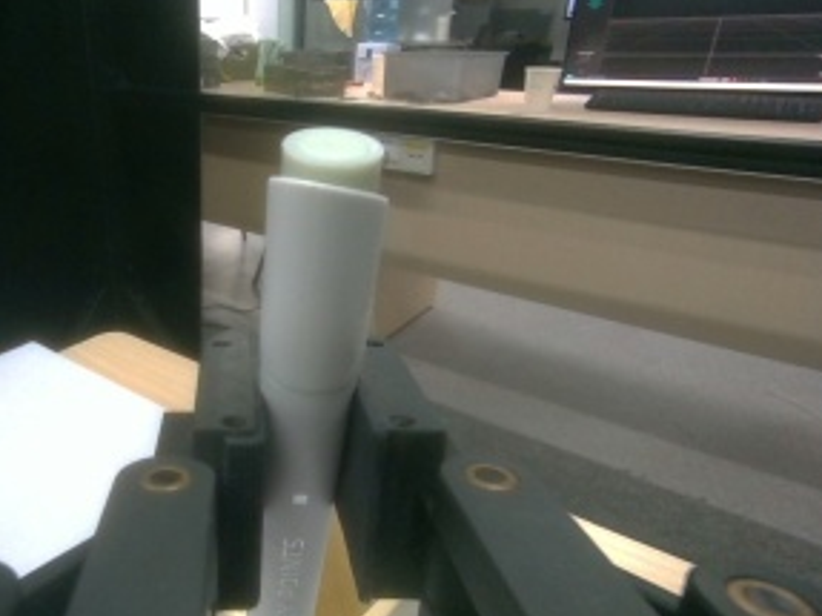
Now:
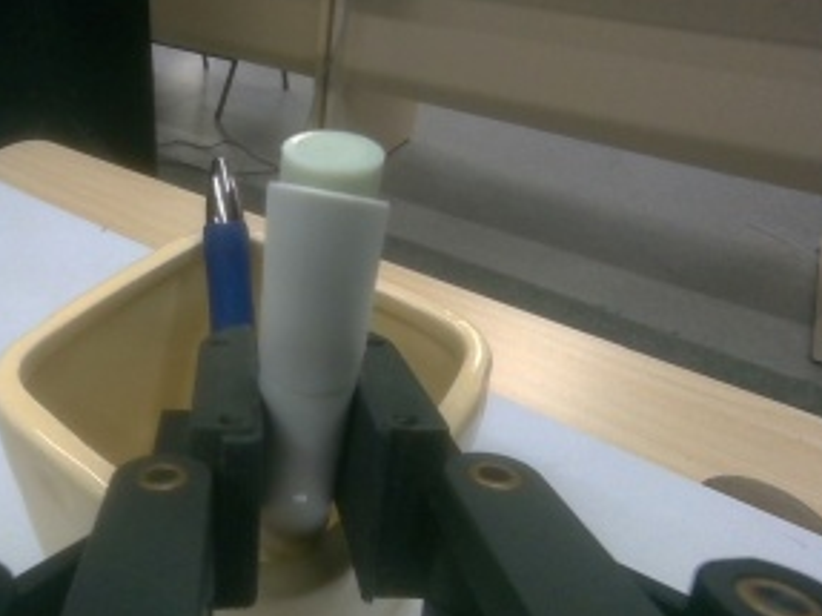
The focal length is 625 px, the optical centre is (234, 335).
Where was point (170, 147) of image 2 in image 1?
[211, 310]
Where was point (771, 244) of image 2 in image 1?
[793, 412]
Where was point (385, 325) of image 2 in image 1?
hidden
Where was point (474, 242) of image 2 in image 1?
[496, 404]
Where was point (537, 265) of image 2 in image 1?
[558, 428]
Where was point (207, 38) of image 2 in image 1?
[247, 220]
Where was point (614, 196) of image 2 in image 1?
[631, 362]
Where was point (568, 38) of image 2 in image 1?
[565, 229]
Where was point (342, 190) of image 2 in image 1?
moved
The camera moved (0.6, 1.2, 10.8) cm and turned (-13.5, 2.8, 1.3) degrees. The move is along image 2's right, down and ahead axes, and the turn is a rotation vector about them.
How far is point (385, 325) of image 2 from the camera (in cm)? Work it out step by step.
In image 1: hidden, so can't triangulate
Depth by eye ≈ 14.6 cm
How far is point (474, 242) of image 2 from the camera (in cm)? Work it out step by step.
In image 1: (496, 404)
Lens distortion: small
Without the rotation = (496, 404) rotated by (13.5, -2.8, -1.3) degrees = (461, 251)
Disparity in x = 461 − 474 = -13 px
Pixels from centre = 461 − 234 = 227 px
Depth = (focal length × move right − pixels from centre × move ahead) ÷ disparity = (625 × 0.6 − 227 × 10.8) ÷ (-13) = (375 − 2451.6) ÷ (-13) = -2076.6 ÷ (-13) = 159.7 cm
